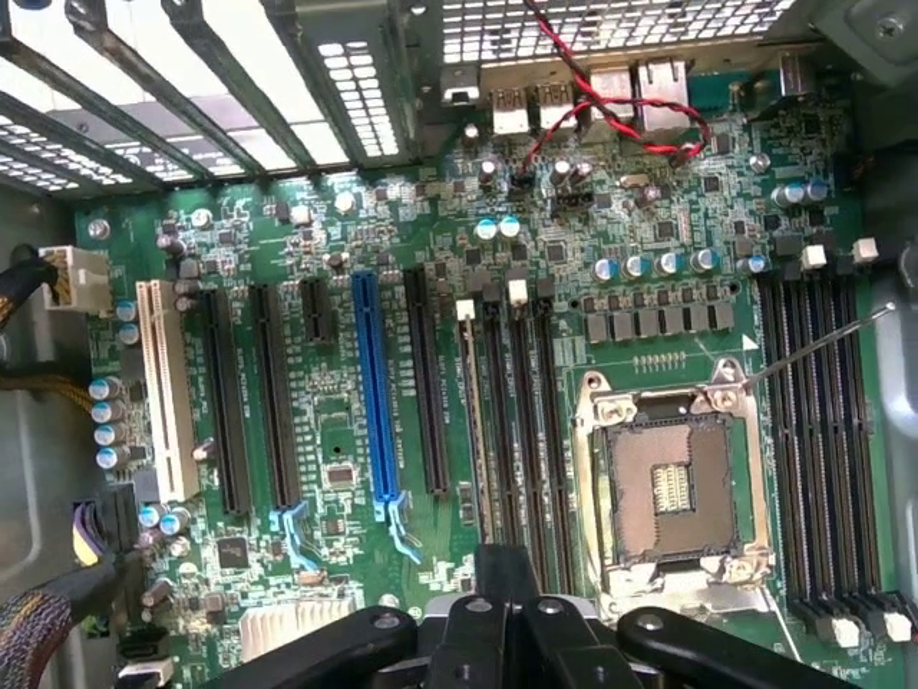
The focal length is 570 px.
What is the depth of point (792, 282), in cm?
22.5
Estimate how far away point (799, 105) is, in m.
0.225
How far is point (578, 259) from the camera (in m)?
0.231
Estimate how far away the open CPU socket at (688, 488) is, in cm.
23.9
